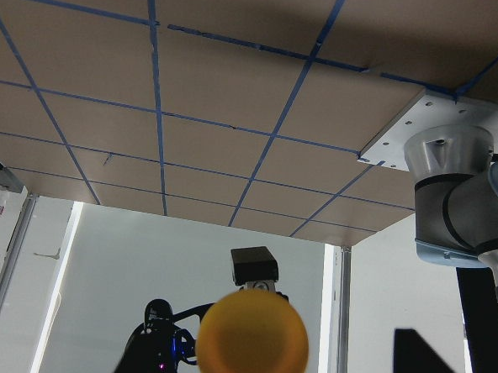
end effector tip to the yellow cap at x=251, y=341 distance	0.8 cm
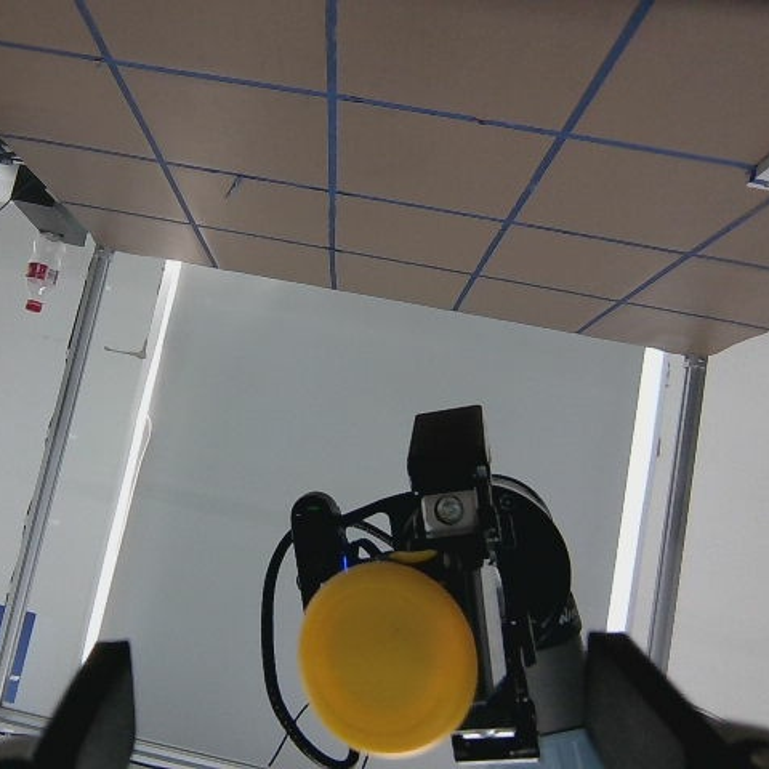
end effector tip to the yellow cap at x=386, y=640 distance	2.9 cm
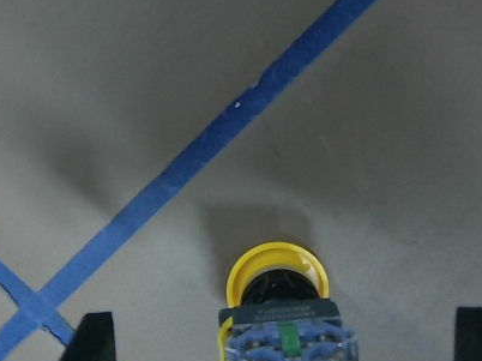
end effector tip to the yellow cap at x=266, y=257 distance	4.9 cm
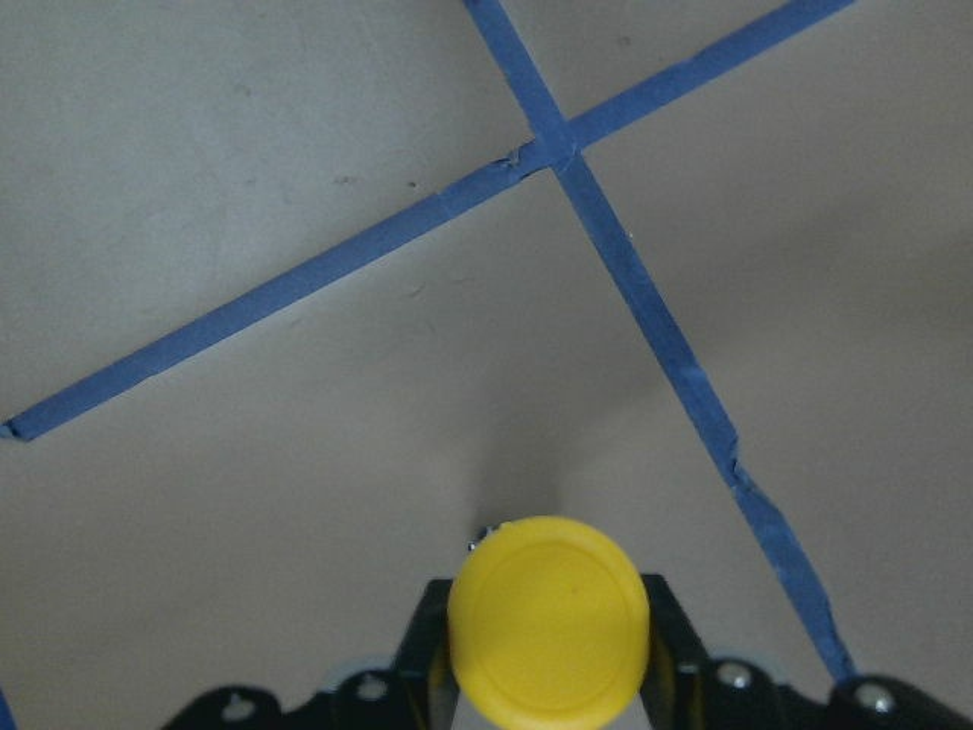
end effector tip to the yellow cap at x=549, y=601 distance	2.3 cm
